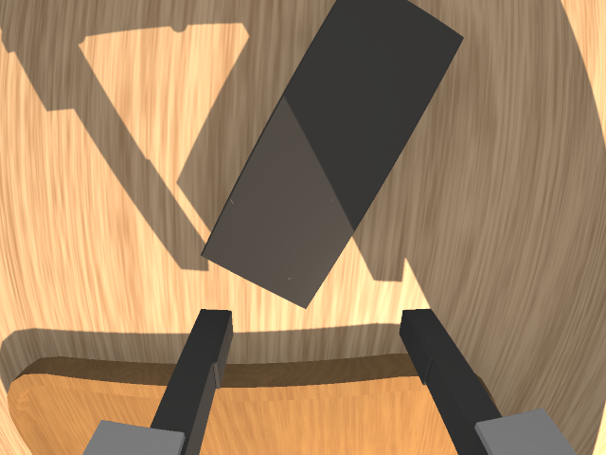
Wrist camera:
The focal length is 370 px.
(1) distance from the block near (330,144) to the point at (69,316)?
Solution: 13.7 cm.
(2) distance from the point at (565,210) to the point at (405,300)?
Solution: 7.9 cm.
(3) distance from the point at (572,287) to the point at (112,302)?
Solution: 20.5 cm.
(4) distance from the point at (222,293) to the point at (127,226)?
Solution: 4.5 cm.
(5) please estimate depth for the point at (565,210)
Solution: 12.6 cm.
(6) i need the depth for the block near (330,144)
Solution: 10.1 cm.
